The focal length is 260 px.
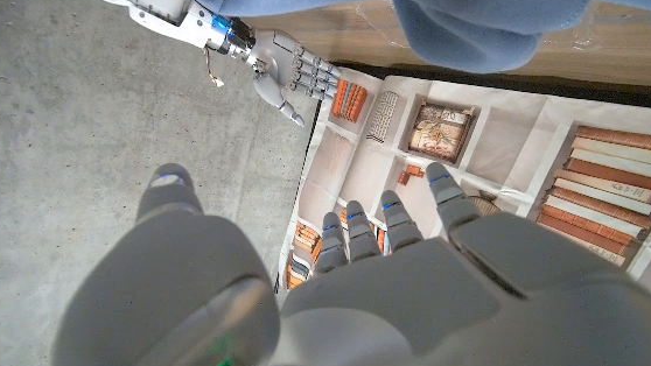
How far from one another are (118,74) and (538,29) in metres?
0.89

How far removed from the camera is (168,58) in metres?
0.77

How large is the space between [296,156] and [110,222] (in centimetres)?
76.7

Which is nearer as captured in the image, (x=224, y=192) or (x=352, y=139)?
(x=352, y=139)

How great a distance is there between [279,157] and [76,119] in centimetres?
70.8

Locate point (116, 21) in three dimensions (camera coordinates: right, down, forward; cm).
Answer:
(-53.7, -37.9, 65.4)

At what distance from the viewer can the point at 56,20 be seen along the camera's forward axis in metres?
0.57

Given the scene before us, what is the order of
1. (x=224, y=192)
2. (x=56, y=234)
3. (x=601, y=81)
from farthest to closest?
1. (x=224, y=192)
2. (x=56, y=234)
3. (x=601, y=81)

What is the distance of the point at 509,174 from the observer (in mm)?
577

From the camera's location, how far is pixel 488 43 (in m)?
0.15

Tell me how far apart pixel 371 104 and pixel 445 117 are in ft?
0.85

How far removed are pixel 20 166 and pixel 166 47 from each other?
1.487ft

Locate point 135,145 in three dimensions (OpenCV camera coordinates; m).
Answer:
(-0.584, -0.106, 0.777)

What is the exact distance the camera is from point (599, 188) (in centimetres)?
48.7

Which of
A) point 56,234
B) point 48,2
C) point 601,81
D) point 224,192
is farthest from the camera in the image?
point 224,192

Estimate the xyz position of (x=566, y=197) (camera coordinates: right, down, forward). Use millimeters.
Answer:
(459, 27, 517)

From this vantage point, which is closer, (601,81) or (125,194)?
(601,81)

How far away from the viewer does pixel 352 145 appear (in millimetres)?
908

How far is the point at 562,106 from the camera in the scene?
52.3 centimetres

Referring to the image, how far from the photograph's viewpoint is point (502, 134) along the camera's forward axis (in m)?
0.60

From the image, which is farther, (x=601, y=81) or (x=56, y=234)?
(x=56, y=234)

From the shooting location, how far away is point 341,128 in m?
0.95

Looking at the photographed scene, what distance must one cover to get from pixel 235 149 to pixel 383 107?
602 millimetres
